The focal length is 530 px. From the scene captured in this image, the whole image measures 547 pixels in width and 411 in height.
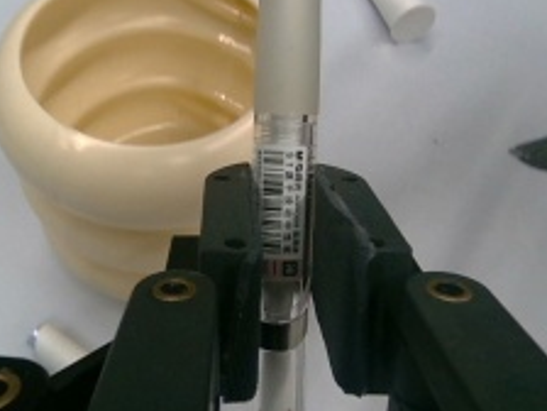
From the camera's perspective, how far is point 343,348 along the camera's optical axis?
0.084 meters

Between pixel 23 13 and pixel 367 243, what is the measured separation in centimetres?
13.6

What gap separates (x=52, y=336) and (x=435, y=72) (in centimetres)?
24.7

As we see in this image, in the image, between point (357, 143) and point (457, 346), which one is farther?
point (357, 143)

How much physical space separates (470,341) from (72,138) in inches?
4.42

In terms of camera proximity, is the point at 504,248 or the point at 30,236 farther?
the point at 504,248

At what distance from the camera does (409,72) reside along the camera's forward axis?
1.014ft

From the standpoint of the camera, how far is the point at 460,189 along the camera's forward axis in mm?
271

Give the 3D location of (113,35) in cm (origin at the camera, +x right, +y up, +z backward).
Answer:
(-5.9, 6.3, -19.2)

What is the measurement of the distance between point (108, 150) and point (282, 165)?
0.066m

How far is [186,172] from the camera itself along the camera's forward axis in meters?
0.140

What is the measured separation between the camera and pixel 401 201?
0.856 feet

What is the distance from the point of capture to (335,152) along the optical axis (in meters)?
0.271

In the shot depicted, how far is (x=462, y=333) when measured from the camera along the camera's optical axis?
65 mm

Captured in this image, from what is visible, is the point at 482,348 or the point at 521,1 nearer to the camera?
the point at 482,348

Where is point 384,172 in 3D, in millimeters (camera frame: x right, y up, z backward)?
(55, 16, -269)

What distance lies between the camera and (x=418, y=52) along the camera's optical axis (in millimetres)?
318

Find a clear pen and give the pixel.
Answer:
(284,172)
